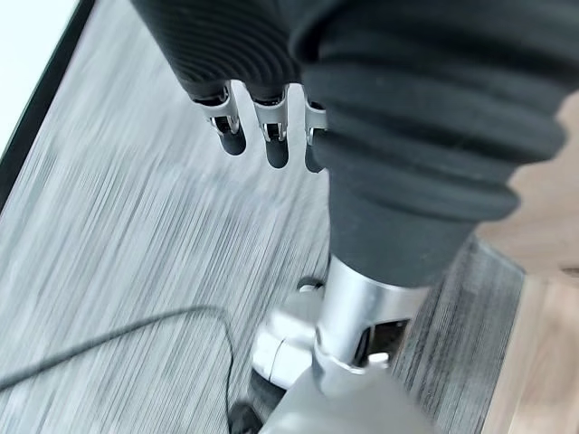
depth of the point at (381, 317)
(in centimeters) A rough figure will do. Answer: ~8 centimeters
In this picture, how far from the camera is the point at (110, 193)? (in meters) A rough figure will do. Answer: ~0.68 meters
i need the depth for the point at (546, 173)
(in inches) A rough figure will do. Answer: ~13 inches
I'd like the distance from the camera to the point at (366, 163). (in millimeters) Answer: ~60 millimeters
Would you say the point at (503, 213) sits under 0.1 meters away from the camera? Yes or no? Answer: yes
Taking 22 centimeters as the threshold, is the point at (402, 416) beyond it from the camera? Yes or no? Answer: no
